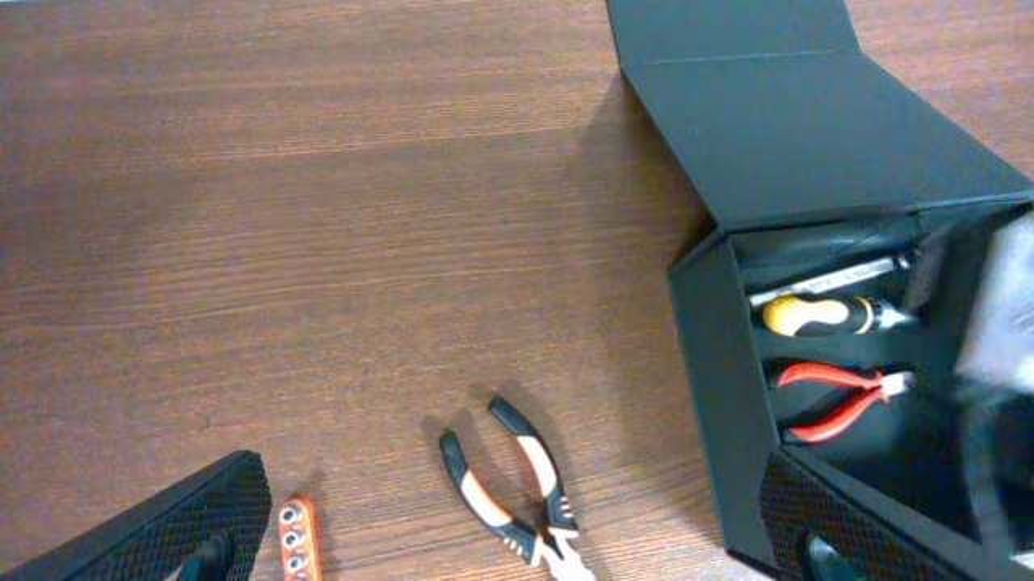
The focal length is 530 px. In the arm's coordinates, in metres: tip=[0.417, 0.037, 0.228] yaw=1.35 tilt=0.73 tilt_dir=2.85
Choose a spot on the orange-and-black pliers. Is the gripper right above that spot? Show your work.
Orange-and-black pliers: pixel (542, 472)
Where the gripper would land: (492, 449)
Gap right in the picture ~ 0.028 m
Gap up in the picture ~ -0.012 m
Picture right, in the arm's axes = (cos(yaw), sin(yaw)) = (cos(1.35), sin(1.35)) = (0.219, 0.976)
Picture up, in the arm's axes = (-sin(yaw), cos(yaw)) = (-0.976, 0.219)
Move = gap right * picture right + gap up * picture up = 0.028 * (0.219, 0.976) + (-0.012) * (-0.976, 0.219) = (0.018, 0.025) m
Goal = tip + move = (0.417, 0.037) + (0.018, 0.025) = (0.435, 0.062) m
Distance to move = sqrt(0.018**2 + 0.025**2) = 0.031 m
Lined up (within 0.02 m)? 0.031 >= 0.02, so no
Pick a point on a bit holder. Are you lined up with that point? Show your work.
Bit holder: pixel (296, 546)
Where the gripper would land: (492, 449)
Gap right in the picture ~ -0.109 m
Gap up in the picture ~ -0.053 m
Picture right, in the arm's axes = (cos(yaw), sin(yaw)) = (cos(1.35), sin(1.35)) = (0.219, 0.976)
Picture up, in the arm's axes = (-sin(yaw), cos(yaw)) = (-0.976, 0.219)
Move = gap right * picture right + gap up * picture up = -0.109 * (0.219, 0.976) + (-0.053) * (-0.976, 0.219) = (0.028, -0.118) m
Goal = tip + move = (0.417, 0.037) + (0.028, -0.118) = (0.445, -0.081) m
Distance to move = sqrt(0.028**2 + (-0.118)**2) = 0.121 m
Lined up (within 0.02 m)? 0.121 >= 0.02, so no
